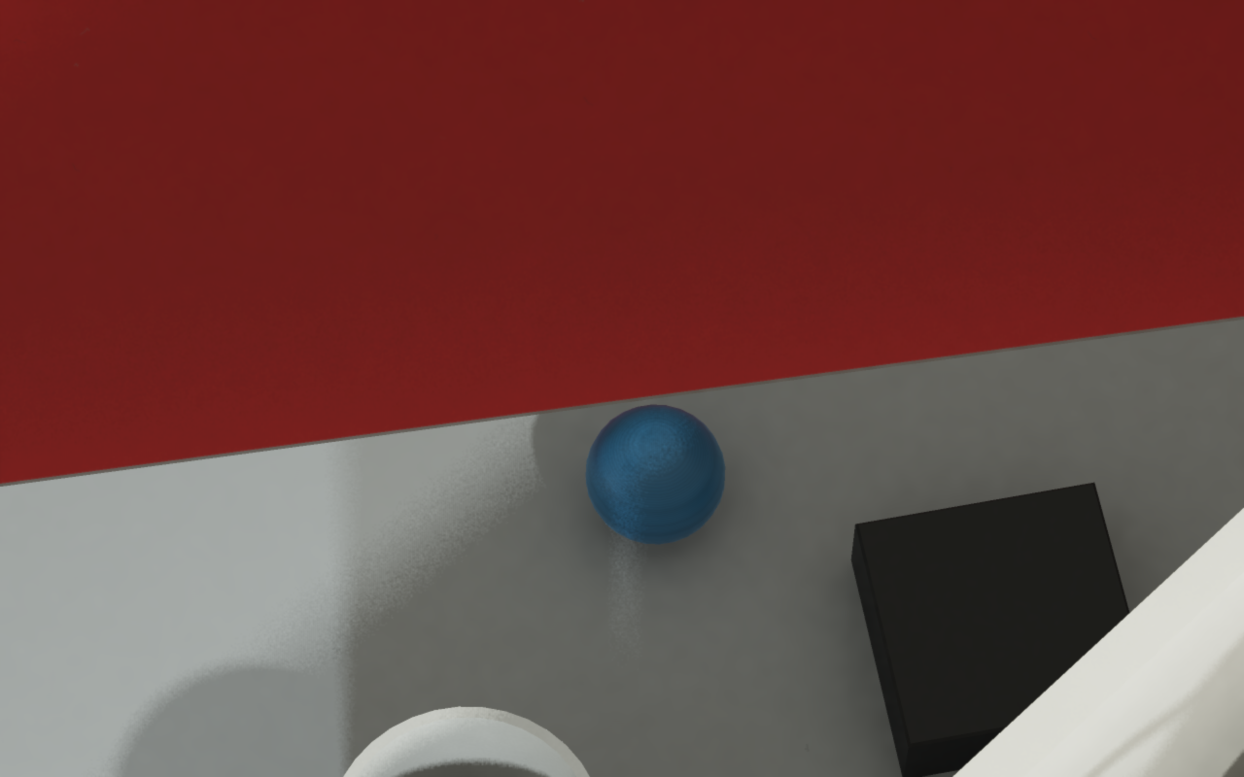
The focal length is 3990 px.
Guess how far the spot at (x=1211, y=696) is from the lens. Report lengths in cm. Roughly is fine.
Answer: 98 centimeters from the camera.
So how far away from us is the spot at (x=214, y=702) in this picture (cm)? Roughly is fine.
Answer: Looks like 112 centimeters.
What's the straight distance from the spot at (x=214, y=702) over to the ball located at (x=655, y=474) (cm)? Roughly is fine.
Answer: Best guess: 14 centimeters.
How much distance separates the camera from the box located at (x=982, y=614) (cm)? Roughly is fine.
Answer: The camera is 111 centimeters from the box located at (x=982, y=614).
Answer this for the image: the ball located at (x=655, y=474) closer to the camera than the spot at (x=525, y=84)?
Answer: Yes.
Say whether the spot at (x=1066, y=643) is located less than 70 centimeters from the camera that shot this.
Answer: No.
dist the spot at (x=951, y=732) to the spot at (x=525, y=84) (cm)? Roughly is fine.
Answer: ~89 centimeters
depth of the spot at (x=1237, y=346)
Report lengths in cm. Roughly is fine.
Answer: I'd estimate 117 centimeters.
